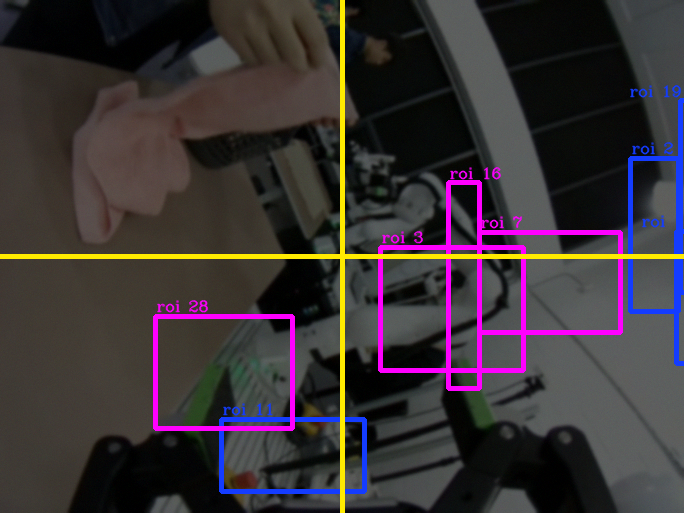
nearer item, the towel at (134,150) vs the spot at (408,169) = the towel at (134,150)
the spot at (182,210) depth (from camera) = 0.7 m
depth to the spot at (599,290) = 3.6 m
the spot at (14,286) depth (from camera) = 0.3 m
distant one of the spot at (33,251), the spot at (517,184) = the spot at (517,184)
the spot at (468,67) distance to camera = 4.0 m
